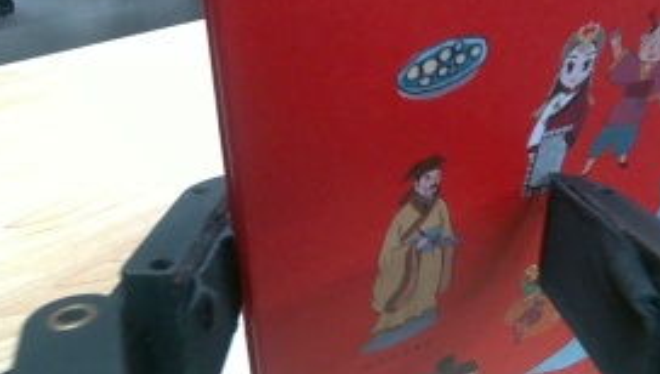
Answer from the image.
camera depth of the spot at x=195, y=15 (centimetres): 181.1
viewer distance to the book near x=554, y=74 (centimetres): 8.2
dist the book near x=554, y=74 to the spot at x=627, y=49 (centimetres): 1.7
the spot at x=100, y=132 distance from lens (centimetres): 36.2
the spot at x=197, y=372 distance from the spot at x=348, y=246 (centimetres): 2.8
